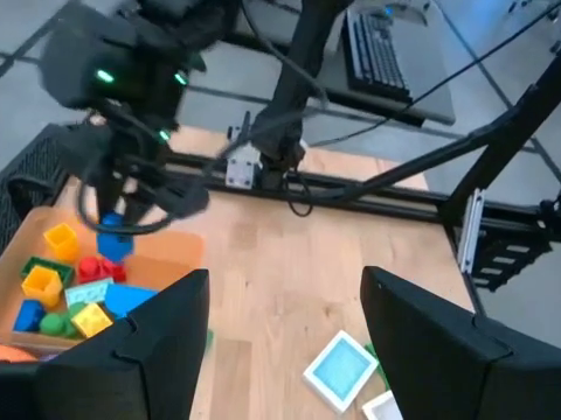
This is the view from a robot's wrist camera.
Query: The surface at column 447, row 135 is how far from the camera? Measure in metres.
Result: About 2.67 m
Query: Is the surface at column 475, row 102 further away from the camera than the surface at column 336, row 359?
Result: Yes
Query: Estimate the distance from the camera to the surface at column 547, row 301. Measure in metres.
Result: About 1.89 m
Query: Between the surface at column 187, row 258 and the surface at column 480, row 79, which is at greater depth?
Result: The surface at column 480, row 79
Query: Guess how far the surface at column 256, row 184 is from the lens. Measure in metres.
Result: About 0.71 m
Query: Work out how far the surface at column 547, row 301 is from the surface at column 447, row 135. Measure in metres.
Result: About 1.23 m
